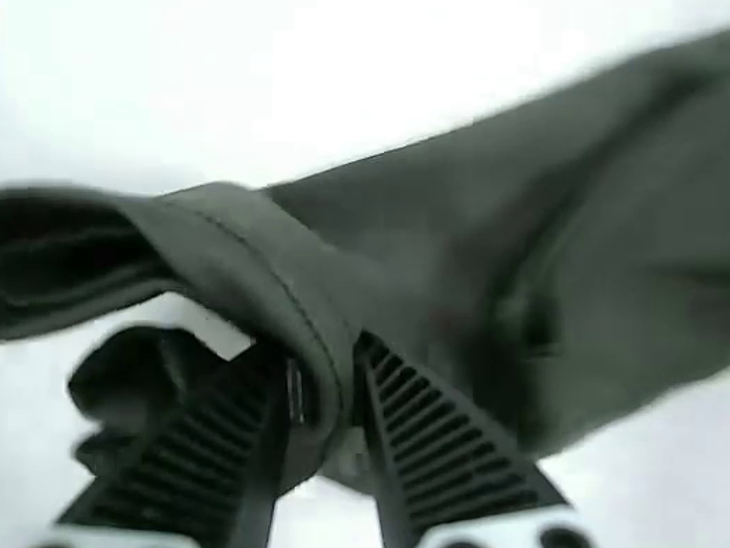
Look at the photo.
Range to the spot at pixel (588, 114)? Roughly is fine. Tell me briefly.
Estimated at 22 cm.
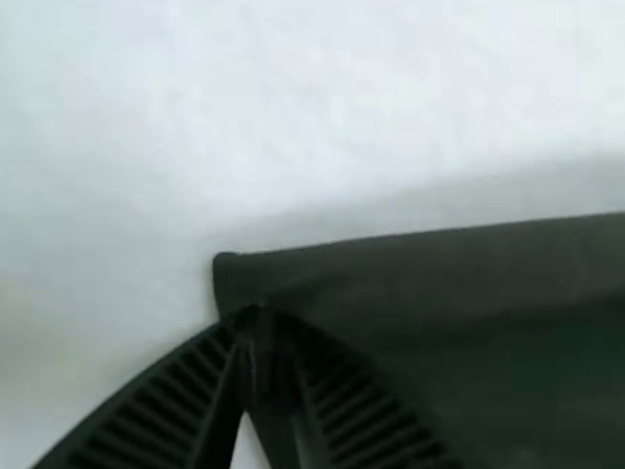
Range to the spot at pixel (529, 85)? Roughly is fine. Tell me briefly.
Estimated at 11 cm.
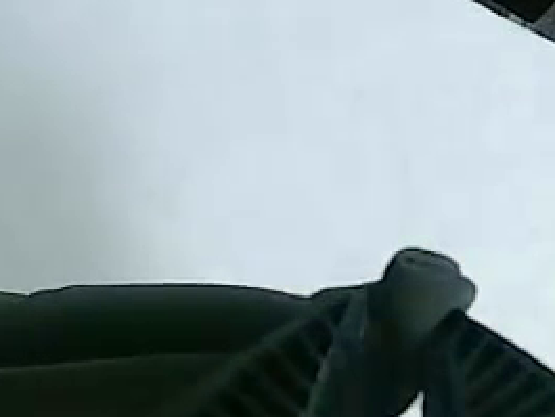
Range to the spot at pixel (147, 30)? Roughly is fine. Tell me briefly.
Estimated at 31 cm.
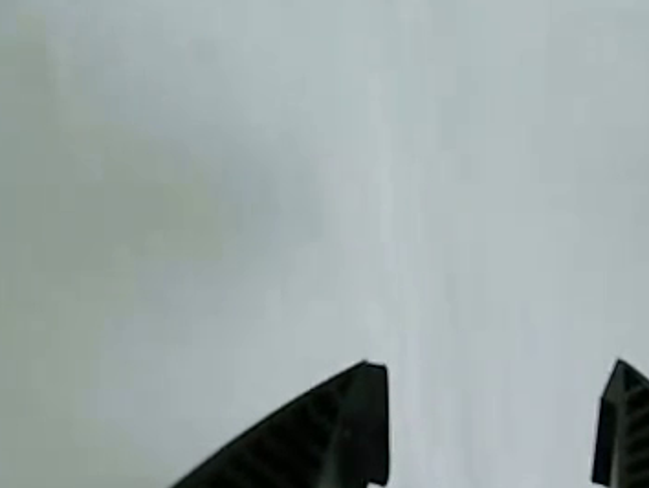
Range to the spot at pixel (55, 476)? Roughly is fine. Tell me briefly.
Estimated at 26 cm.
